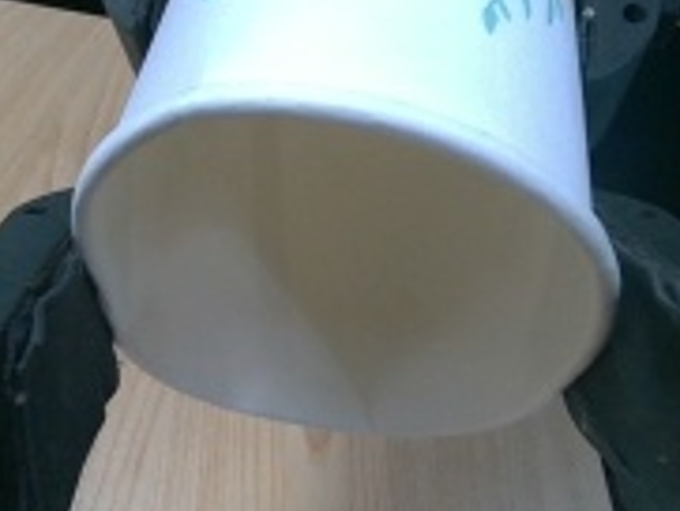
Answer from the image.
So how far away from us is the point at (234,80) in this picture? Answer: 0.071 m
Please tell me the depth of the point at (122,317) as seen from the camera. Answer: 0.094 m
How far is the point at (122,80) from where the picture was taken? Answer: 0.433 m
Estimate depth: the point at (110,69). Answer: 0.440 m
